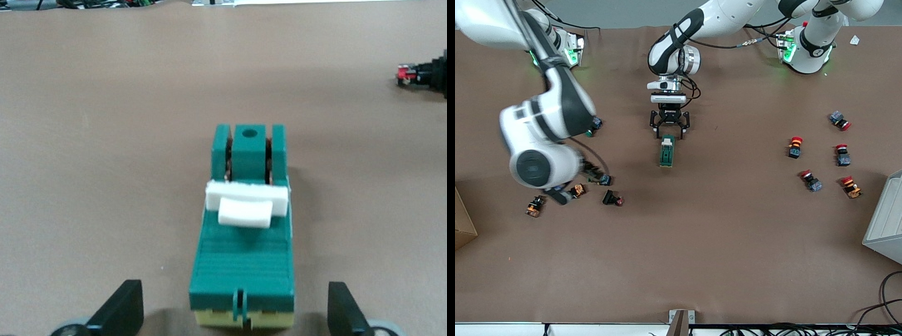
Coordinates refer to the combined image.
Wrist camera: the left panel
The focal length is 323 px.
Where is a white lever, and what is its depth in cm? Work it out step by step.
Pixel: (247, 205)
Endpoints: (205, 202), (286, 208)
Span in the image = sqrt((286 - 205)^2 + (208 - 202)^2) = 81 px
Physical span: about 4.1 cm
Distance = focal length * physical span / span in the image = 323 * 4.1 / 81 = 16.3 cm
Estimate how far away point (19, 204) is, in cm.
21.4
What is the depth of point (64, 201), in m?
0.215
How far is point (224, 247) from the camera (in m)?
0.147
